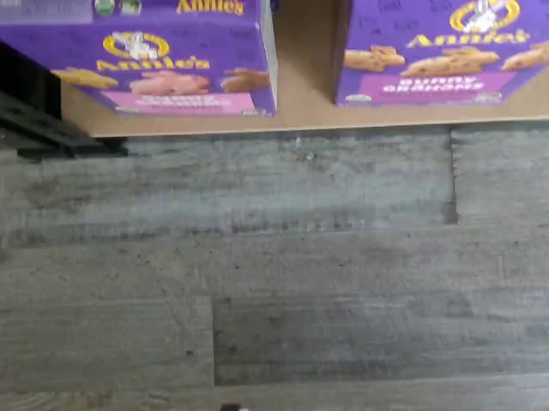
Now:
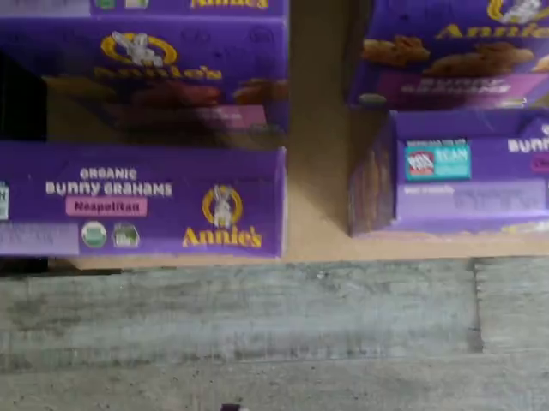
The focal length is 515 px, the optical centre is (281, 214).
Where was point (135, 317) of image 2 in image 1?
[141, 196]
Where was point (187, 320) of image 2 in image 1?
[188, 198]
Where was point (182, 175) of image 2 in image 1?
out of view
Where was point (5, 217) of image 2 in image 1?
out of view
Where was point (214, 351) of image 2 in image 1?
[214, 226]
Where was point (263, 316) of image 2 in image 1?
[258, 194]
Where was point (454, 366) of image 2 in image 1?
[431, 236]
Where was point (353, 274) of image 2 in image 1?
[340, 155]
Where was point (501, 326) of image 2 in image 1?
[475, 200]
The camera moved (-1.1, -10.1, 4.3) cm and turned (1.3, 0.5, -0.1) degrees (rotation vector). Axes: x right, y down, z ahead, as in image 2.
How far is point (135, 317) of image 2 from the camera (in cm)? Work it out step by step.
In image 1: (141, 196)
Lens distortion: small
With the camera's turn undone = (141, 196) rotated by (-1.3, -0.5, 0.1) degrees = (136, 207)
Disparity in y = 207 - 317 = -110 px
Pixels from centre = 207 - 214 = -7 px
Depth = (focal length * move down - pixels from centre * move ahead) / disparity = (515 * (-10.1) - (-7) * 4.3) / (-110) = (-5201.5 - (-30.1)) / (-110) = -5171.4 / (-110) = 47.0 cm
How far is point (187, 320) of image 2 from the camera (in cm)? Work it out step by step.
In image 1: (188, 198)
Lens distortion: small
With the camera's turn undone = (188, 198) rotated by (-1.3, -0.5, 0.1) degrees = (183, 210)
Disparity in y = 210 - 320 = -110 px
Pixels from centre = 210 - 214 = -4 px
Depth = (focal length * move down - pixels from centre * move ahead) / disparity = (515 * (-10.1) - (-4) * 4.3) / (-110) = (-5201.5 - (-17.2)) / (-110) = -5184.3 / (-110) = 47.1 cm
